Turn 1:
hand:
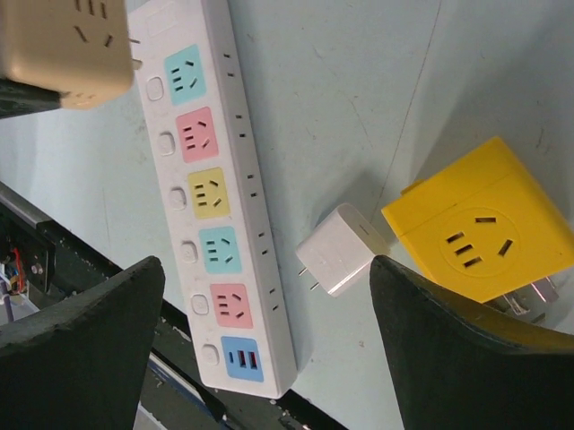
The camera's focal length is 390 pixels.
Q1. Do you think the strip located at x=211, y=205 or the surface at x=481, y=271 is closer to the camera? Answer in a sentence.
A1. Looking at the strip located at x=211, y=205 and the surface at x=481, y=271, what sits nearer the lens is the surface at x=481, y=271.

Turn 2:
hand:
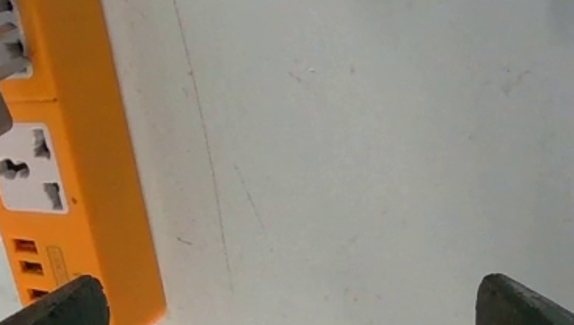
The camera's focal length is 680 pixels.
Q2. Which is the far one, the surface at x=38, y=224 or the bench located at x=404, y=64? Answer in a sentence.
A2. Of the surface at x=38, y=224 and the bench located at x=404, y=64, the one farther from the camera is the surface at x=38, y=224.

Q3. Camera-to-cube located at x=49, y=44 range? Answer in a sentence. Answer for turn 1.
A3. The cube located at x=49, y=44 has a depth from the camera of 15.9 centimetres.

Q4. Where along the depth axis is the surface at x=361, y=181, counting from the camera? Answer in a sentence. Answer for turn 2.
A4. The camera is separated from the surface at x=361, y=181 by 21.7 centimetres.

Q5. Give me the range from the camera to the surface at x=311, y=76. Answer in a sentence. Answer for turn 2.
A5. From where the picture was taken, the surface at x=311, y=76 is about 21.3 centimetres away.

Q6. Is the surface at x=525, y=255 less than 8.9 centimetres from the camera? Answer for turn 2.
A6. no

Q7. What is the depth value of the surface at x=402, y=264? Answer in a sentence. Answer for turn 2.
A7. The z-distance from the camera to the surface at x=402, y=264 is 22.0 centimetres.

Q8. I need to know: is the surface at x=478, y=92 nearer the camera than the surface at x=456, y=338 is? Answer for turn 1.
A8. no

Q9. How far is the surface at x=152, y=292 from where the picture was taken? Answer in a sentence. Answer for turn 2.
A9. Seen from the camera, the surface at x=152, y=292 lies at a depth of 27.1 centimetres.

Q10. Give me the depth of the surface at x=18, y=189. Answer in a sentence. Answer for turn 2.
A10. From where the picture was taken, the surface at x=18, y=189 is about 24.9 centimetres away.

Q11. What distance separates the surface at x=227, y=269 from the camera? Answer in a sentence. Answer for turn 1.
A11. Relative to the camera, the surface at x=227, y=269 sits at a depth of 27.8 centimetres.

